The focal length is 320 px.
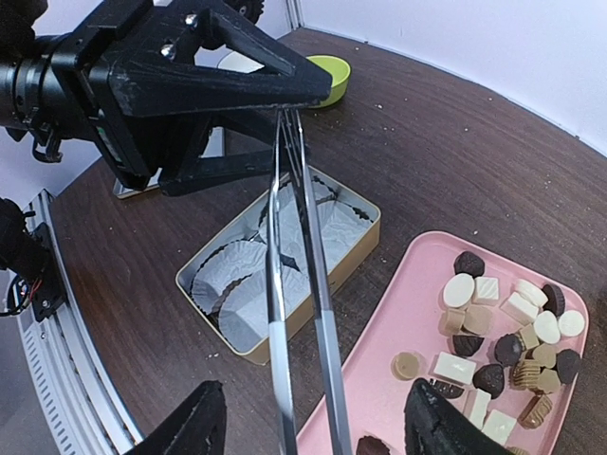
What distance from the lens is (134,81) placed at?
8.8 centimetres

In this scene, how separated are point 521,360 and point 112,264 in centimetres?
49.5

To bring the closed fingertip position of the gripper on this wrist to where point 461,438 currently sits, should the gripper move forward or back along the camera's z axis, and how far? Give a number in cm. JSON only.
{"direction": "back", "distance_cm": 3.7}

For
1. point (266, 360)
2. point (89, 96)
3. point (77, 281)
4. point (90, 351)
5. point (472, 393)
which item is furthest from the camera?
point (77, 281)

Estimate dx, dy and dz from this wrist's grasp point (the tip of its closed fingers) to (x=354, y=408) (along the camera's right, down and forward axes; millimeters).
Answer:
(39, 107, 160)

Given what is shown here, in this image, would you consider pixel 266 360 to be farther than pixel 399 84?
No

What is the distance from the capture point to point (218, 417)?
0.284 feet

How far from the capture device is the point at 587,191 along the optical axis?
0.331 metres

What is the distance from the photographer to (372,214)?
32.3 cm

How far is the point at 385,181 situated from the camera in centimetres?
38.9

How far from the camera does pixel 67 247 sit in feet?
1.362

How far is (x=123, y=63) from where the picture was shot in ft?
0.285

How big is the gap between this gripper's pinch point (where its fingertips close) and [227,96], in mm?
105

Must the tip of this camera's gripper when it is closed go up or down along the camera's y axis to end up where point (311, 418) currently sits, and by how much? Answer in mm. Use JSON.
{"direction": "down", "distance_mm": 111}

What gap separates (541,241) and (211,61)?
0.727m

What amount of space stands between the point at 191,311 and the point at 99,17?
30.3cm

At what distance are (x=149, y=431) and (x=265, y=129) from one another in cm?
31.4

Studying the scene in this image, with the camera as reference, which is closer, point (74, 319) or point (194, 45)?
point (194, 45)

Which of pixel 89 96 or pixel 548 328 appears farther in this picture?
pixel 548 328

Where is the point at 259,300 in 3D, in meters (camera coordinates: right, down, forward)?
(-0.049, 0.076, 0.316)

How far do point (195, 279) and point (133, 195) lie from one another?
8.77 inches

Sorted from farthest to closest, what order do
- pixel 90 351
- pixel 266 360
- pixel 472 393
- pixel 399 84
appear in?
pixel 399 84 → pixel 90 351 → pixel 266 360 → pixel 472 393

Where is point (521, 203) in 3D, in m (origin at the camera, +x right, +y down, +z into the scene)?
(0.265, -0.027, 0.340)

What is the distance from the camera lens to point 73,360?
1.031 ft

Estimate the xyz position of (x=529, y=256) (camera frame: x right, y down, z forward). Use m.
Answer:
(0.248, 0.035, 0.302)

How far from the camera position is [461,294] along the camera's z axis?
10.94 inches

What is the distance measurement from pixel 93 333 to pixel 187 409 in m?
0.362
